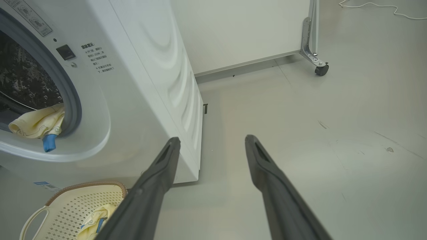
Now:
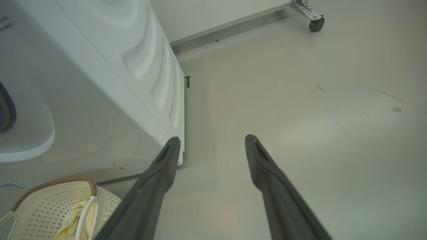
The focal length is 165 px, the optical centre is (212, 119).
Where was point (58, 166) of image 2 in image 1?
[94, 170]
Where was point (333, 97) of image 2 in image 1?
[333, 134]
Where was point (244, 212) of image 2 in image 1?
[250, 229]
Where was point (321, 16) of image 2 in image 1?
[326, 64]
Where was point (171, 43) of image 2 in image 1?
[195, 75]
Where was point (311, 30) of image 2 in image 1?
[317, 74]
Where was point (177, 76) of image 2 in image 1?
[198, 104]
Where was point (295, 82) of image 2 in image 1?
[301, 118]
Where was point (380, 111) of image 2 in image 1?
[375, 150]
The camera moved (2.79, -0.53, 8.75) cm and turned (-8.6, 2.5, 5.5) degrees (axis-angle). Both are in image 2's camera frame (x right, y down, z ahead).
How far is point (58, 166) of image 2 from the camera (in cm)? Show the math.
Same point in image 1: (94, 170)
Lens distortion: too large to triangulate
Depth ≈ 40.1 cm
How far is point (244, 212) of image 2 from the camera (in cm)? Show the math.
Same point in image 1: (250, 229)
Lens distortion: small
With the camera's turn undone = (250, 229) rotated by (8.6, -2.5, -5.5) degrees = (248, 192)
Parallax in y = 192 - 212 = -20 px
Pixels from centre = 192 - 119 = 73 px
Depth = (focal length · move down - pixels from centre · move ahead) / parallax = (165 · (-0.53) - 73 · 8.75) / (-20) = (-87.45 - 638.75) / (-20) = -726.2 / (-20) = 36.3 cm
